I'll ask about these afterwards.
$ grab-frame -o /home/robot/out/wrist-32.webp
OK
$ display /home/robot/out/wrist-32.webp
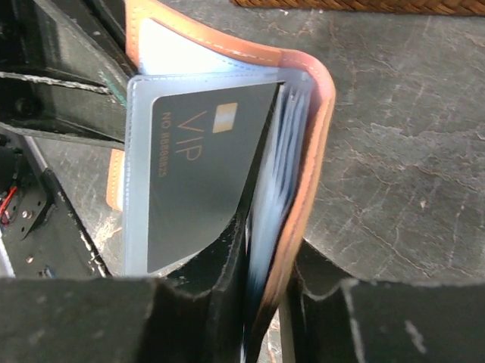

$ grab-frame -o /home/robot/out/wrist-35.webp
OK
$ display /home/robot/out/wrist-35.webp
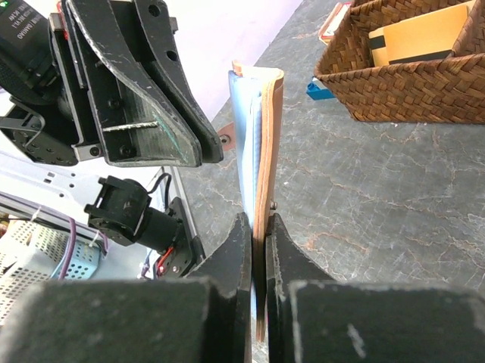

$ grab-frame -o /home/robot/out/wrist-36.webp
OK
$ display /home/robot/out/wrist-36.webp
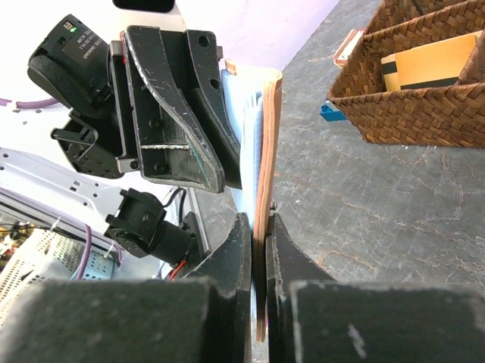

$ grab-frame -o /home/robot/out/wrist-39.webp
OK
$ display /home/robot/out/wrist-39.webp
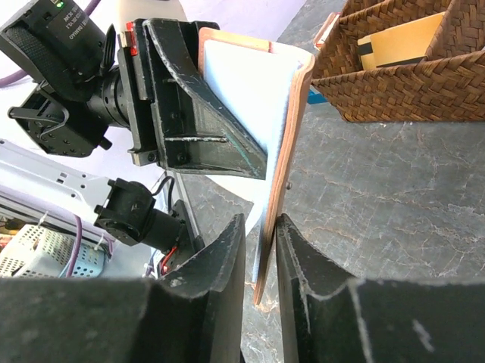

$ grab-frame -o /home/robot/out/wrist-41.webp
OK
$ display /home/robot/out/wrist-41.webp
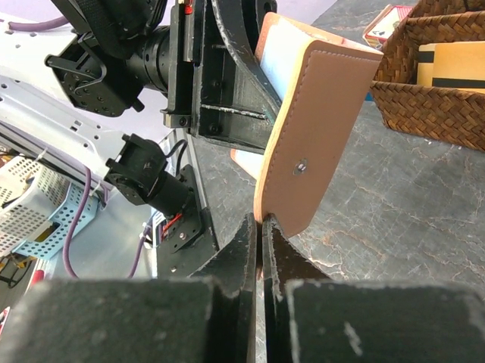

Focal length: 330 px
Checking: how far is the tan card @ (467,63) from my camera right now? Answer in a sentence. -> That's 32.0 cm.
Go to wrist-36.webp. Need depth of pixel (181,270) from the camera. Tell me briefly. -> About 55.9 cm.
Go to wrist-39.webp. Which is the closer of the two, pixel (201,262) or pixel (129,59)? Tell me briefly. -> Closer: pixel (201,262)
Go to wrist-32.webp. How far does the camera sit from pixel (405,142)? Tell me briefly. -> Close to 19.8 cm.
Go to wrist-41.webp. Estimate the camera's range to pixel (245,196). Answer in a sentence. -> Its depth is about 49.4 cm.
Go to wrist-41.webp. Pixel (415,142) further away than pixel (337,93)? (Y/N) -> Y.
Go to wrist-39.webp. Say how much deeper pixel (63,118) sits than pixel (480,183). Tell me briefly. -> Looks like 7.0 cm.
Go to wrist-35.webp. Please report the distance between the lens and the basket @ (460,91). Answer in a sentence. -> That's 23.3 cm.
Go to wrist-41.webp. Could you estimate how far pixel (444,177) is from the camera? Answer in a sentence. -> Its depth is about 30.3 cm.
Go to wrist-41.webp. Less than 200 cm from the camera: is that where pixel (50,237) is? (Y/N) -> Y.
